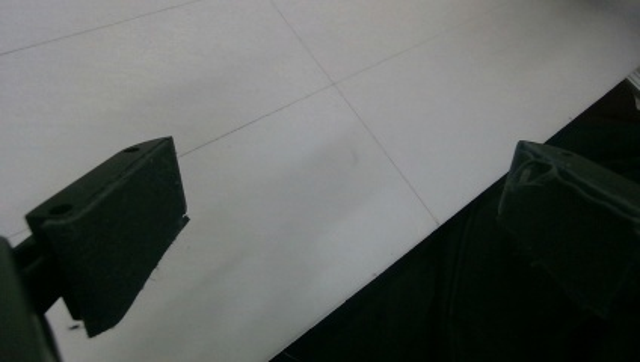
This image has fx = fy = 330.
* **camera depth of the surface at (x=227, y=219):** 16.1 cm
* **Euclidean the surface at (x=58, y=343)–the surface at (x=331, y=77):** 18.5 cm
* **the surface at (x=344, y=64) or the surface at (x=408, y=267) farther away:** the surface at (x=344, y=64)
